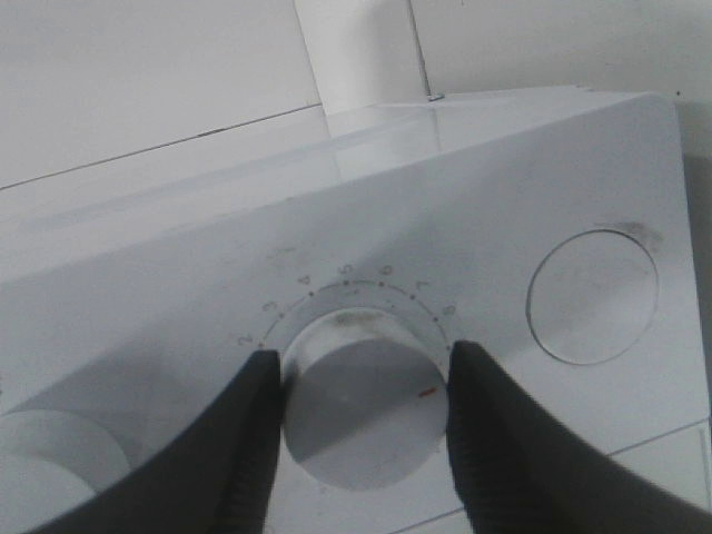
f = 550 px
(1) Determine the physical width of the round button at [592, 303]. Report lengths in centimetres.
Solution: I'd say 3.4 centimetres.
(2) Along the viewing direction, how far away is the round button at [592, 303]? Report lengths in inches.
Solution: It's 5.5 inches away.
